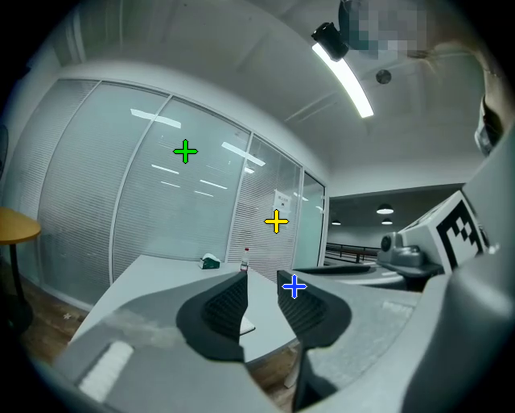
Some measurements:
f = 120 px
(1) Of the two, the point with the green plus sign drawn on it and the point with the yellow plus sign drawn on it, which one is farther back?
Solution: That's the point with the yellow plus sign drawn on it.
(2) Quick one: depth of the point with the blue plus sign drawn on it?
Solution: Looks like 0.08 m.
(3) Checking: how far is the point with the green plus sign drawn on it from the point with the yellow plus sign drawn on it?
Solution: 1.32 m or so.
